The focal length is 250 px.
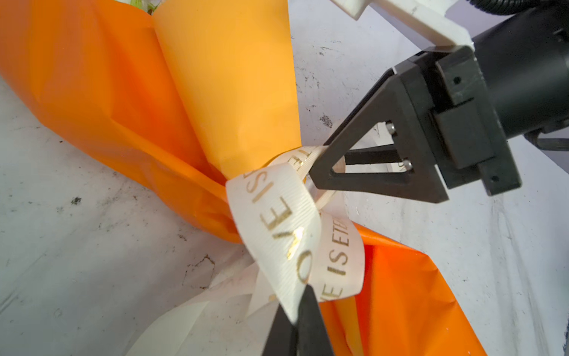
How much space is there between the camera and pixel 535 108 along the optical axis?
0.360ft

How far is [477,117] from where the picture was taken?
10.2 cm

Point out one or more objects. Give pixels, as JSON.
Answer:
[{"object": "cream ribbon", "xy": [279, 216]}]

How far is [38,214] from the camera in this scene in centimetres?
19.9

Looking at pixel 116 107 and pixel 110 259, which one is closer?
pixel 116 107

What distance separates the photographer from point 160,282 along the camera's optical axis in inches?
7.73

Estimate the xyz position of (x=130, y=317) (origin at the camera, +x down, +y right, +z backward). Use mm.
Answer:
(85, -101, -183)

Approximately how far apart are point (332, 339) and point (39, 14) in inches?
11.29

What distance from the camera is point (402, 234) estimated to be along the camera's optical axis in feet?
0.87

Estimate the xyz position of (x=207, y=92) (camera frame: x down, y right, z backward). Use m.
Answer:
(-0.054, -0.051, -0.171)

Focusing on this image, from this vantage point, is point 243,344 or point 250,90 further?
point 243,344

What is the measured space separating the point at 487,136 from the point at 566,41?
0.175ft

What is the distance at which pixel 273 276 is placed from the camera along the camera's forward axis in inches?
3.31

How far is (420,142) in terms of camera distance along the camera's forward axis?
0.12 m

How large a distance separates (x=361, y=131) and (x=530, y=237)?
335 millimetres

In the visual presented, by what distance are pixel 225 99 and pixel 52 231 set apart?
0.503ft

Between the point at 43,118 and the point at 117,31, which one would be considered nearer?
the point at 43,118

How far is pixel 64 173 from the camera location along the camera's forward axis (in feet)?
0.71
